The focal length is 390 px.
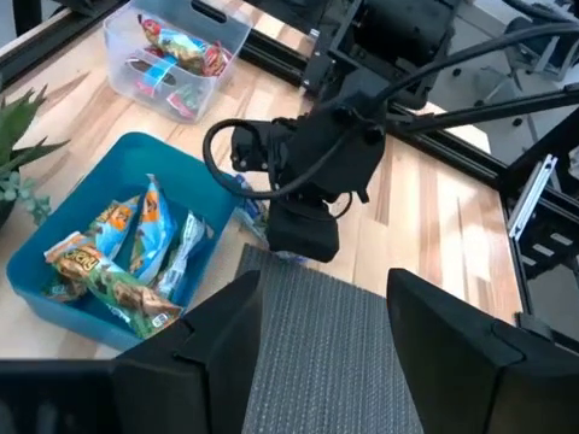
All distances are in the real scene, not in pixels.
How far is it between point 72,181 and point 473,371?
1.403 feet

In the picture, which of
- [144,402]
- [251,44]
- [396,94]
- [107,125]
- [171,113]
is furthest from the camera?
[251,44]

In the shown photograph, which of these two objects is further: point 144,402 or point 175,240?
point 175,240

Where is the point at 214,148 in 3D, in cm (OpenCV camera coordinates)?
(-9.8, -8.9, 51.0)

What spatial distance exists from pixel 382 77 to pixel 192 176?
21.5 cm

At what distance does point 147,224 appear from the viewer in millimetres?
386

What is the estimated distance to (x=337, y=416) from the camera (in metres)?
0.368

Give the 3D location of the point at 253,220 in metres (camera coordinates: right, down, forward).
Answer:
(-0.041, 0.004, 0.450)

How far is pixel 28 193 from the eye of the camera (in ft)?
1.027

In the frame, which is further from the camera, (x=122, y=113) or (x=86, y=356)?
(x=122, y=113)

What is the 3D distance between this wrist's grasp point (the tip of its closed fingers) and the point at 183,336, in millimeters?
51

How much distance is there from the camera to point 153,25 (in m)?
0.519

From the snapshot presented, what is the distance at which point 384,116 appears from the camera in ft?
0.885

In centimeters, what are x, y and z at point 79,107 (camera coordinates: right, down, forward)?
(-24.9, -12.9, 46.2)

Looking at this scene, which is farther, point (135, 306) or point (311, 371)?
point (311, 371)

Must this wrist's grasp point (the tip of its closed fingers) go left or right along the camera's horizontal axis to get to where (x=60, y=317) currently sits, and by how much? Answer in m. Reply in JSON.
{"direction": "left", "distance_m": 0.185}

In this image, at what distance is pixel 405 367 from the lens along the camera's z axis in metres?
0.093

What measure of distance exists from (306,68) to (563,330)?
2054mm

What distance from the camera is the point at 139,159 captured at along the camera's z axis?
15.90 inches

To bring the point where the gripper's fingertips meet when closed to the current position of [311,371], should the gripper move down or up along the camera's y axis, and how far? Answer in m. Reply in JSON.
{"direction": "down", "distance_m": 0.133}

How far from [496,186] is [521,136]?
88.89 inches

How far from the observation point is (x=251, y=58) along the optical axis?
65.6 cm

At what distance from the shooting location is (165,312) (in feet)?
0.952

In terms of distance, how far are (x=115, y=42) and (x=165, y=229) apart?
0.233 meters

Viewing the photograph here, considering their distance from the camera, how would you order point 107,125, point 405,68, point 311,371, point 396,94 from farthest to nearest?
1. point 107,125
2. point 311,371
3. point 405,68
4. point 396,94

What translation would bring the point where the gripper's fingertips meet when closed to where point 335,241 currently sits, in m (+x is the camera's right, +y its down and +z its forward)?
(0.030, 0.001, 0.232)

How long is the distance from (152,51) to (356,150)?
383 mm
